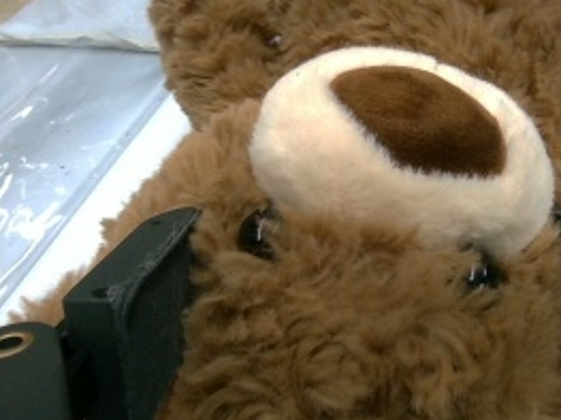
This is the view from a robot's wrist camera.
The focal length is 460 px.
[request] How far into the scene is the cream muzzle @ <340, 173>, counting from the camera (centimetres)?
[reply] roughly 8.0 cm
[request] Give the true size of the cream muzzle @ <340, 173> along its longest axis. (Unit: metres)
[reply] roughly 0.055 m
